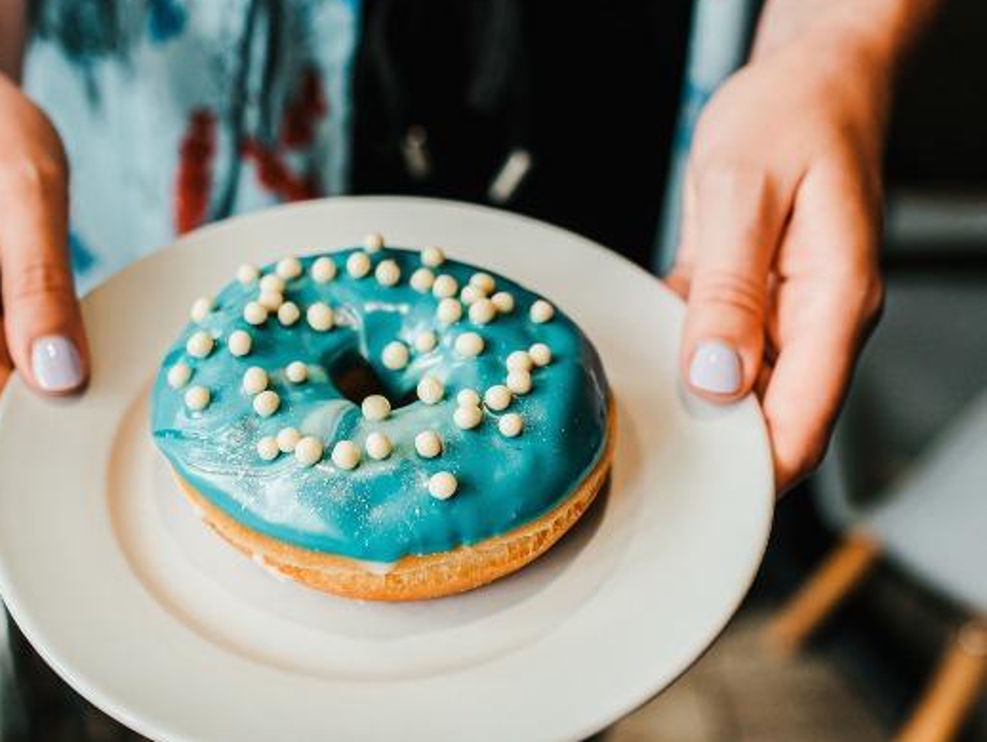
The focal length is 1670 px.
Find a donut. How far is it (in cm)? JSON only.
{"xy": [383, 422], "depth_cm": 35.8}
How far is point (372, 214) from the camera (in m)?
0.426
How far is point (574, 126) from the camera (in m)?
0.505
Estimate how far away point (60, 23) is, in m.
0.470
